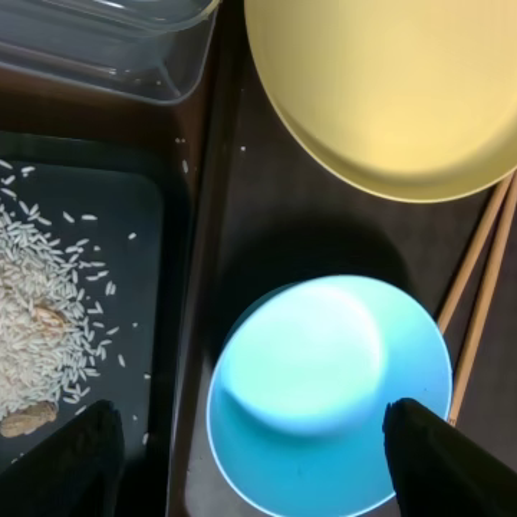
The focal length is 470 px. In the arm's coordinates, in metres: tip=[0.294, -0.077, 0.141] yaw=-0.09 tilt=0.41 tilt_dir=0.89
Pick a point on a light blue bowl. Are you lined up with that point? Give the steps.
Light blue bowl: at (335, 351)
Where the gripper would land: (180, 292)
Error right in the picture ≈ 0.085 m
Error up in the picture ≈ -0.036 m
Picture right, in the arm's axes = (cos(yaw), sin(yaw)) = (cos(-0.09), sin(-0.09)) = (0.996, -0.090)
Picture up, in the arm's axes = (-sin(yaw), cos(yaw)) = (0.090, 0.996)
Move = error right × picture right + error up × picture up = 0.085 × (0.996, -0.090) + (-0.036) × (0.090, 0.996) = (0.081, -0.044) m
Goal = tip + move = (0.294, -0.077) + (0.081, -0.044) = (0.375, -0.121) m
Length of the move = √(0.081² + (-0.044)²) = 0.092 m
Lined up (within 0.02 m)? 0.092 ≥ 0.02, so no
